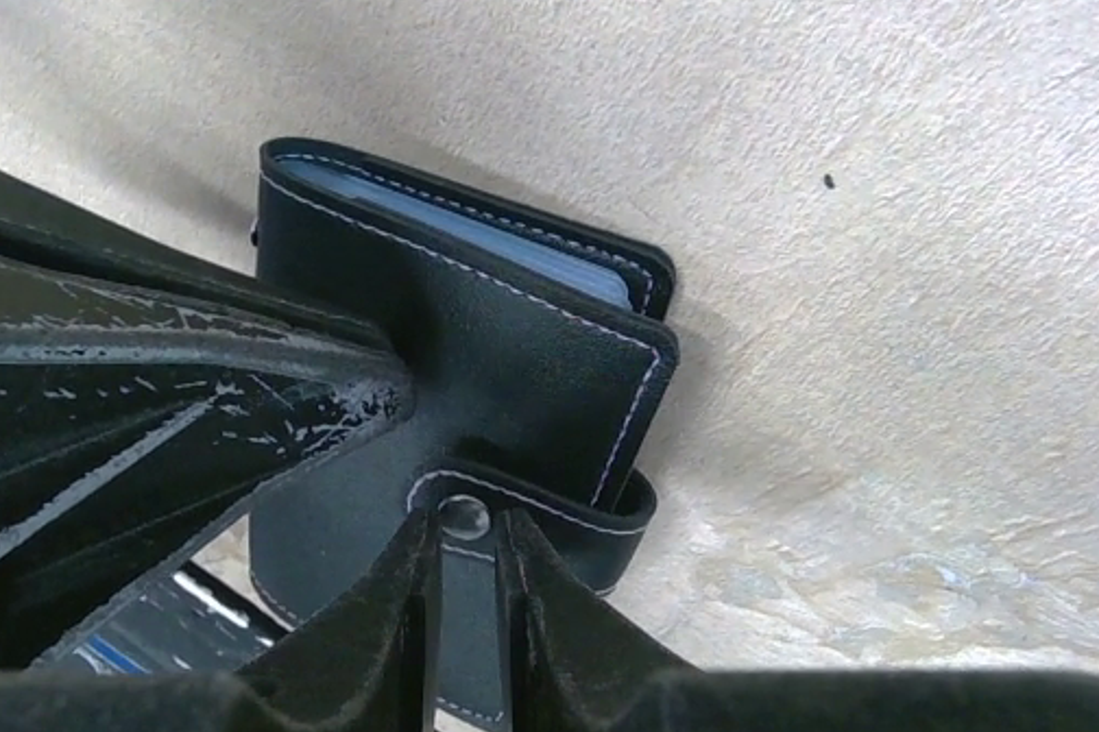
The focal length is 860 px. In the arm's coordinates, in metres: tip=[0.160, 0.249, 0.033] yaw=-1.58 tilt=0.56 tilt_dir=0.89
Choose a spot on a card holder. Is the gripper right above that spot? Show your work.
Card holder: pixel (520, 312)
Where the gripper would land: (479, 509)
Error right in the image ≈ 0.006 m
Error up in the image ≈ 0.038 m
Image right, in the arm's axes = (cos(yaw), sin(yaw)) = (cos(-1.58), sin(-1.58)) = (-0.009, -1.000)
Image up, in the arm's axes = (-sin(yaw), cos(yaw)) = (1.000, -0.009)
Move = error right · image right + error up · image up = 0.006 · (-0.009, -1.000) + 0.038 · (1.000, -0.009) = (0.038, -0.006) m
Target = tip + move = (0.160, 0.249) + (0.038, -0.006) = (0.198, 0.243) m
Distance to move = √(0.038² + (-0.006)²) = 0.038 m
Lined up (within 0.02 m)? 0.038 ≥ 0.02, so no
